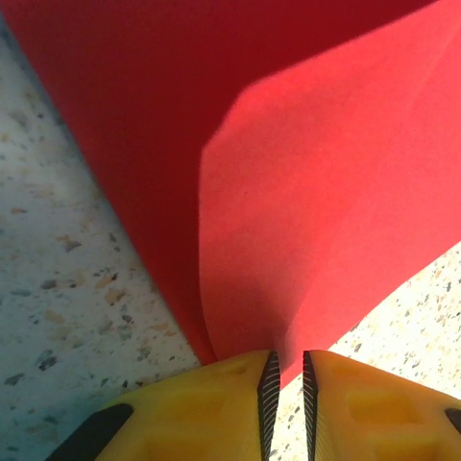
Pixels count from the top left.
left/right shift for the red paper near (273, 144) - 0.003 meters left
the red paper near (273, 144) distance from lens - 0.071 meters
Image vertical correction to aim the jaws at the red paper near (273, 144) - up
